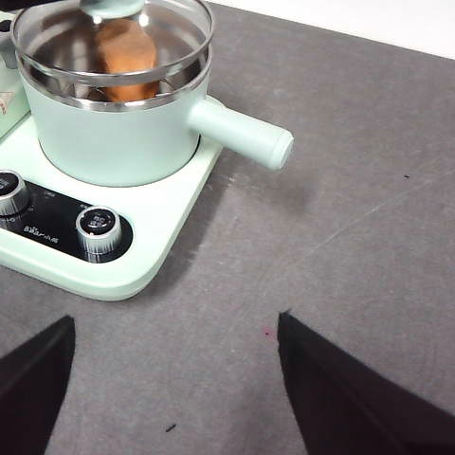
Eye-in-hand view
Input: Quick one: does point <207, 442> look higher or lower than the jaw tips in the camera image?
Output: lower
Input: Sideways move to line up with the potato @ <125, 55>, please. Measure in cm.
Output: 3.8 centimetres to the left
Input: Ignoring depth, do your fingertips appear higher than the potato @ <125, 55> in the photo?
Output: no
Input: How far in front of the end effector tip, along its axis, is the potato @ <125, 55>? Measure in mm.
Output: 254 millimetres
